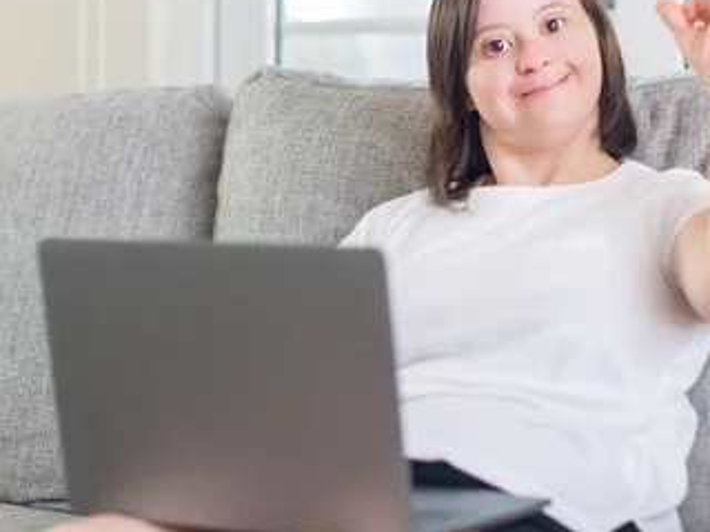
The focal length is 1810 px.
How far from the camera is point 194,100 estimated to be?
7.08ft

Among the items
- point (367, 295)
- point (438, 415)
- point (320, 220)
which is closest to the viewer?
point (367, 295)

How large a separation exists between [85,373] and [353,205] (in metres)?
0.58

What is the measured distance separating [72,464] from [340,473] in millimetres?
280

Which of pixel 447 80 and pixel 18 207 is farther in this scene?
pixel 18 207

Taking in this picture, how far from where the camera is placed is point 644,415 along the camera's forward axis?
1.55 metres

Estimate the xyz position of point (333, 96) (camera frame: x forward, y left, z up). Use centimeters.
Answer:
(201, 2, 19)

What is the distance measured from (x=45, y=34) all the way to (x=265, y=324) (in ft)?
6.02

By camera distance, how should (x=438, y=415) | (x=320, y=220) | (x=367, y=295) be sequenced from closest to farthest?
(x=367, y=295) → (x=438, y=415) → (x=320, y=220)

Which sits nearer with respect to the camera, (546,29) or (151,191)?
(546,29)

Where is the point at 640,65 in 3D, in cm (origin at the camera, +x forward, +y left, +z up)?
(254, -40, 28)

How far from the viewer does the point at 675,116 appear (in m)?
1.78

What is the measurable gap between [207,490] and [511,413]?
0.32 metres

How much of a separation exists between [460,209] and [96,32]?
132 cm

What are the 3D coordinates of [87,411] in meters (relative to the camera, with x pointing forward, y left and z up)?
(1.38, 0.20, -0.11)

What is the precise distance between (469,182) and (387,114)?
0.60ft

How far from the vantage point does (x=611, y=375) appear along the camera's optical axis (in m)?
1.56

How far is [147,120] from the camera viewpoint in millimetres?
2138

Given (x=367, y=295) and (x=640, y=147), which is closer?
(x=367, y=295)

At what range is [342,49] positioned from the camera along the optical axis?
2827 millimetres

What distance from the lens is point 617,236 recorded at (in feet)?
5.27

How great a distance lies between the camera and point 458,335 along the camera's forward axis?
1.62 meters

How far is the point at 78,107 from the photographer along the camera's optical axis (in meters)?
2.20
